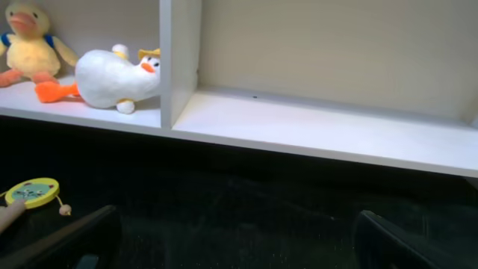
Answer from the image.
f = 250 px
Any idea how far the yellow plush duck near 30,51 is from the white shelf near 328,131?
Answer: About 46.4 centimetres.
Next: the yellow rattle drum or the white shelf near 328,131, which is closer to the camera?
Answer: The yellow rattle drum.
